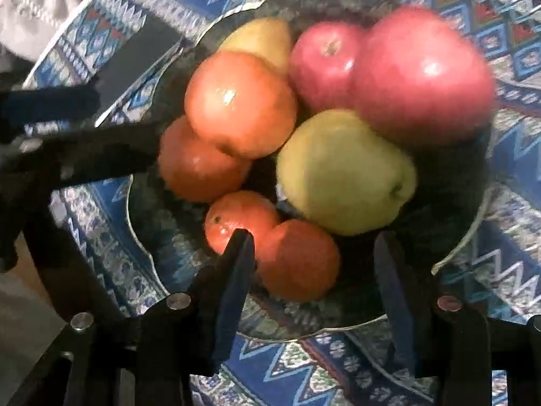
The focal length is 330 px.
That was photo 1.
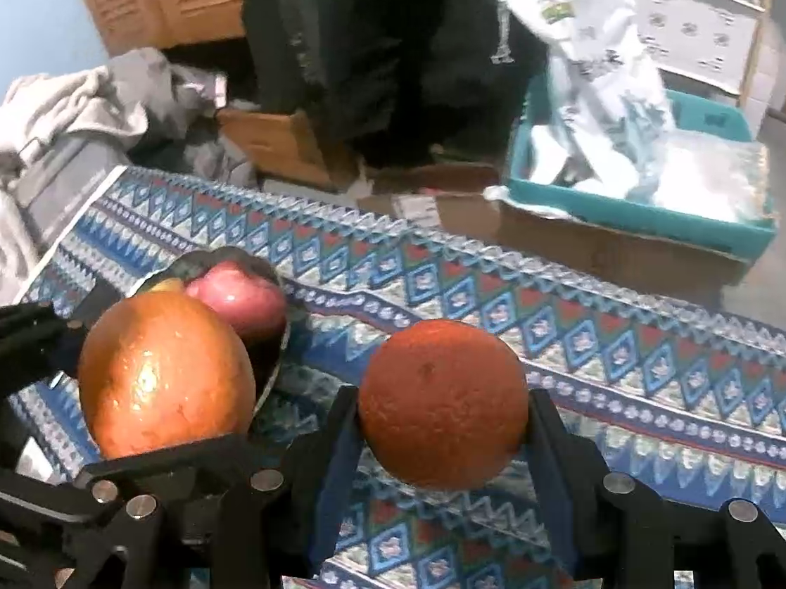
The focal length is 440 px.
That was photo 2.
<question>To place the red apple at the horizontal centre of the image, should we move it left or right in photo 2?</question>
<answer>right</answer>
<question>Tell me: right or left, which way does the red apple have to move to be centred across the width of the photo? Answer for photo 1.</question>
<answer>left</answer>
